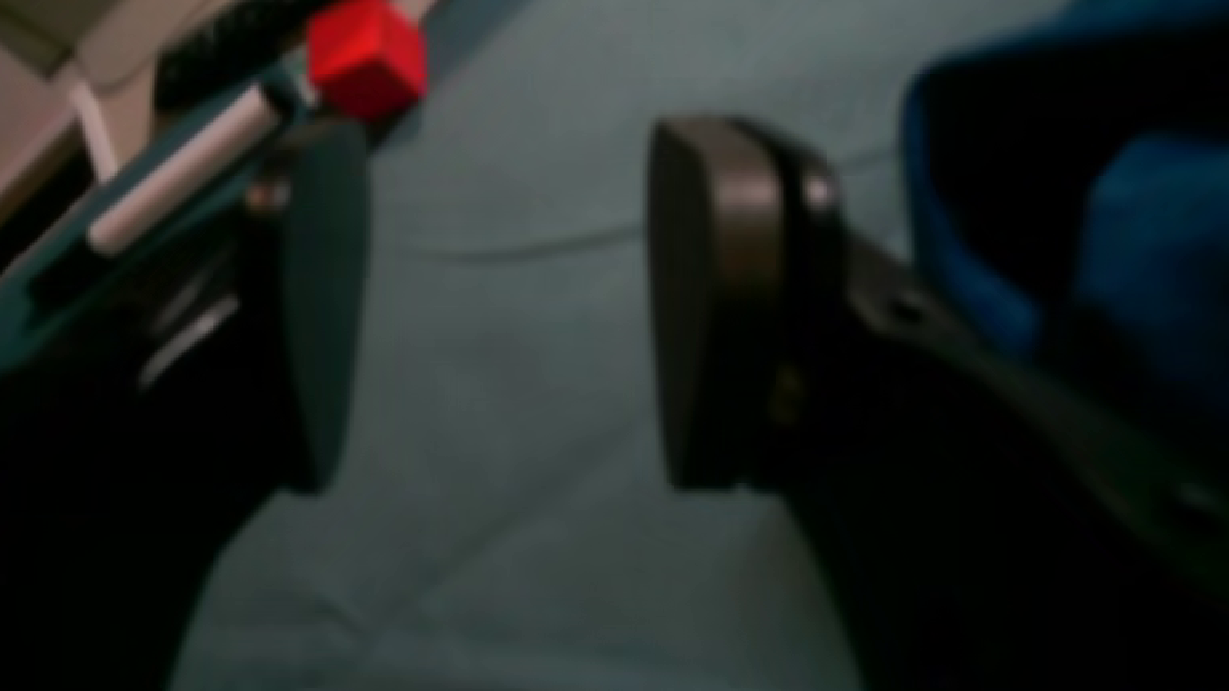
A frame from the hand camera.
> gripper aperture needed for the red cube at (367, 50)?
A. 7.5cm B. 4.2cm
B. 4.2cm
